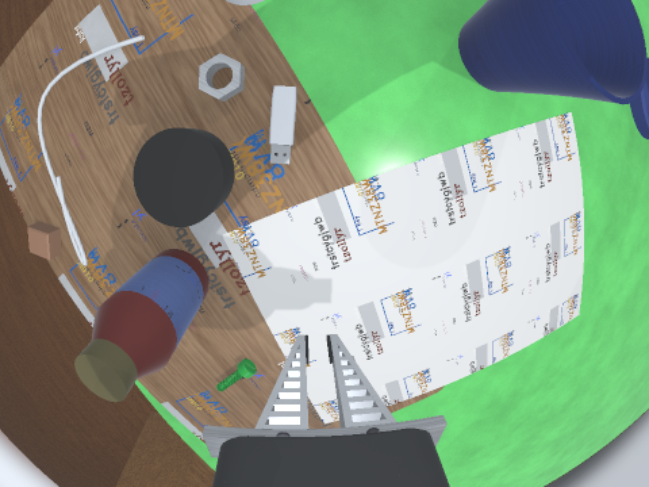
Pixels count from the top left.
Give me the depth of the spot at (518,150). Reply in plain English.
Depth: 192 millimeters.
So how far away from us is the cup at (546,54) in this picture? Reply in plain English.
I'd estimate 91 millimeters.
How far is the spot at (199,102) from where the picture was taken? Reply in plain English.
172 millimeters or so.
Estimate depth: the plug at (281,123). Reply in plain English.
About 172 millimeters from the camera.
